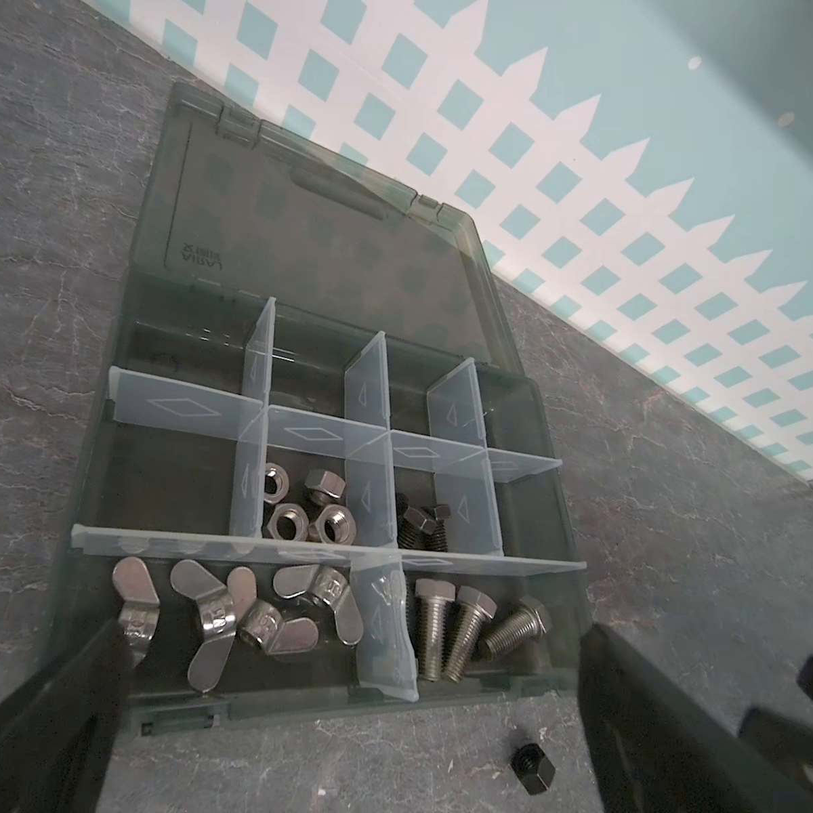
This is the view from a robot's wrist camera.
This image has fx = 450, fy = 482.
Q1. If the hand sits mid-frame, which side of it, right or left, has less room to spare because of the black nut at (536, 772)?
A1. right

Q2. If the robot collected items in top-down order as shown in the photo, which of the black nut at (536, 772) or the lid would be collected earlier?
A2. the lid

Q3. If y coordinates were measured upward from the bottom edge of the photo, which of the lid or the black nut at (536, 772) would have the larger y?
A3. the lid

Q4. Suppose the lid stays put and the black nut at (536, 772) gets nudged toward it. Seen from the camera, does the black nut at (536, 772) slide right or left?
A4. left

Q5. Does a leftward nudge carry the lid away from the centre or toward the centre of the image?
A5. away from the centre

